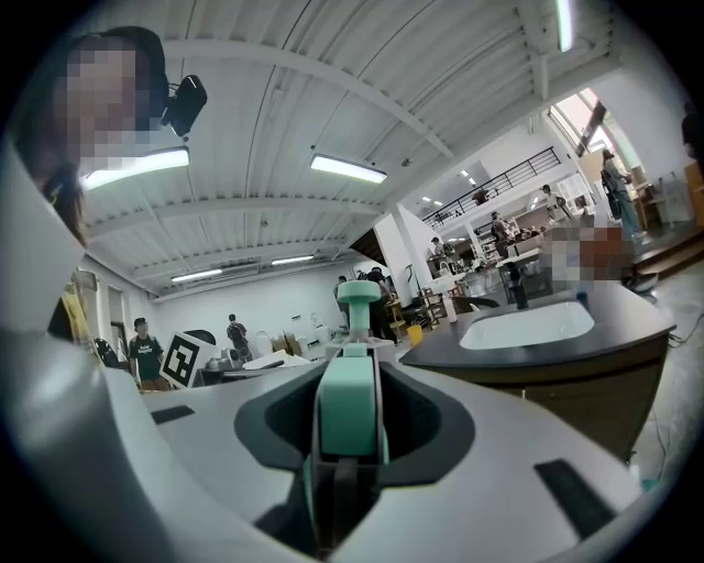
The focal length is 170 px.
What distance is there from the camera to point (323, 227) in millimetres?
3958

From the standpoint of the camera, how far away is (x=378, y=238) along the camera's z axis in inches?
164.14

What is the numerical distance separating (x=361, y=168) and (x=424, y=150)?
126.4 centimetres

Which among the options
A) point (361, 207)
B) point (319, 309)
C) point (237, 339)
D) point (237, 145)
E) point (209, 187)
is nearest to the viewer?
point (237, 145)

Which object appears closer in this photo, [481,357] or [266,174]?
[481,357]

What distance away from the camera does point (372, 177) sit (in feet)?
7.12

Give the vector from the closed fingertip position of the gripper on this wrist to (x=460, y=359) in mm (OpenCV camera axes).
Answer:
(323, 181, 313)

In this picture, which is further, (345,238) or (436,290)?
(345,238)

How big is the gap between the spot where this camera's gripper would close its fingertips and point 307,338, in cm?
564.9

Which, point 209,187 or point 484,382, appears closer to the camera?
point 484,382

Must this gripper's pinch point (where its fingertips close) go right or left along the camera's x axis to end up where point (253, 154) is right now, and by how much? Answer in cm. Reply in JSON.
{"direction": "left", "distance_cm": 113.5}

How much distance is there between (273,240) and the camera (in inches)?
144.17

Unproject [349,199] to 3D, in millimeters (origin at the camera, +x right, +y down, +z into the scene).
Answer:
(-98, -1626, 3140)

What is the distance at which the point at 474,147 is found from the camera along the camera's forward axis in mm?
1886

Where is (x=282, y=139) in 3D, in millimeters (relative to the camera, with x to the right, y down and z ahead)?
(-790, -1555, 1413)

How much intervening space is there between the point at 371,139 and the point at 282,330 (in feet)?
17.15

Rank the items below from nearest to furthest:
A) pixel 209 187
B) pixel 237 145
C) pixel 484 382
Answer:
pixel 484 382, pixel 237 145, pixel 209 187

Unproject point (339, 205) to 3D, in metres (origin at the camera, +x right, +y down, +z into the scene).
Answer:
(-0.284, -1.450, 3.022)

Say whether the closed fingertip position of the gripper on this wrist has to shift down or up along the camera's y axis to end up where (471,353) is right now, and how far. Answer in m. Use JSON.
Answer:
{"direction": "down", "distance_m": 0.169}

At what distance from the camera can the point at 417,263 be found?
3.25 m

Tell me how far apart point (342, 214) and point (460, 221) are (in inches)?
200.42

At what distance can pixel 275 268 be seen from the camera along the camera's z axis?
4942 millimetres

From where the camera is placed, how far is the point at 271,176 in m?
1.89

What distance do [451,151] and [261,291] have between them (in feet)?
19.11

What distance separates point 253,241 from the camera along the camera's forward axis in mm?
3341

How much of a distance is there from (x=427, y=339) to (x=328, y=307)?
526.8 cm

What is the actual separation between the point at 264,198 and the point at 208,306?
383.9cm
